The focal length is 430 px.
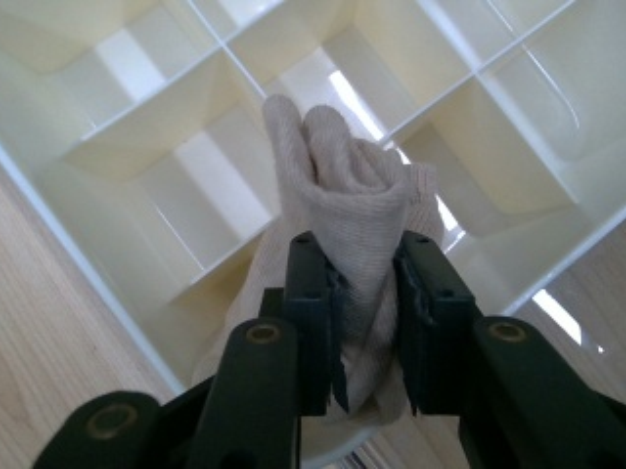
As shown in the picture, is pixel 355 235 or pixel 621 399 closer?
pixel 355 235

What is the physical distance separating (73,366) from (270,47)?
0.15m

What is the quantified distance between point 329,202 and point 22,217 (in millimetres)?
159

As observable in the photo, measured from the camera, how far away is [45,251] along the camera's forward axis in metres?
0.18

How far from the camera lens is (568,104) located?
0.19 metres

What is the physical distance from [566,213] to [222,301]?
0.13 metres

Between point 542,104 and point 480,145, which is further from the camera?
point 542,104

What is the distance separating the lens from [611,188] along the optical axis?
134 millimetres

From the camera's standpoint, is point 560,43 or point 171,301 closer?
point 171,301

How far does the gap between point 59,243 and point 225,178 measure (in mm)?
75

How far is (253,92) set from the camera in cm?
14.5

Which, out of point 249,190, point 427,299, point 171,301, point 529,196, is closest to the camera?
point 427,299

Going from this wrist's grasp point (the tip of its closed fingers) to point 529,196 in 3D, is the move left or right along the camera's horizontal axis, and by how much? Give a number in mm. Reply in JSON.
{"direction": "right", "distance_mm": 72}

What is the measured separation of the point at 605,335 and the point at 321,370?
6.87 inches

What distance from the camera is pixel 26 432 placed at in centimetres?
17.5

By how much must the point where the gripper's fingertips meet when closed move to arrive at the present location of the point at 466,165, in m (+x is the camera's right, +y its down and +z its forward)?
(0.056, -0.039, 0.073)

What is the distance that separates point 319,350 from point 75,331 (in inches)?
5.77

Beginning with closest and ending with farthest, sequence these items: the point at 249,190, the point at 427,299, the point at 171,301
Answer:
1. the point at 427,299
2. the point at 171,301
3. the point at 249,190

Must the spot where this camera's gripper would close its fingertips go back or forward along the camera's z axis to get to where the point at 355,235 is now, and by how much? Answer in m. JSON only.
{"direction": "back", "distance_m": 0.027}

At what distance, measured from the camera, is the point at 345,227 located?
0.09 metres

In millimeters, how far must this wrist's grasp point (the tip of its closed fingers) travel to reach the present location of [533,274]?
50

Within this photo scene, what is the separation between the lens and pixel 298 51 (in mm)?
179

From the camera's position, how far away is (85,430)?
5.4 centimetres

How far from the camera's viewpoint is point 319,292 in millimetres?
75

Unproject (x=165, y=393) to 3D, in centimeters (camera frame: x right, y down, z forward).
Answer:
(-6.2, 6.7, 17.9)

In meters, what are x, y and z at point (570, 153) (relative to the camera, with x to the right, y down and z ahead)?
(0.117, -0.037, 0.190)

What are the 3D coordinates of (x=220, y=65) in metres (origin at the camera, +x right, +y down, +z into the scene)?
(-0.032, -0.059, 0.147)
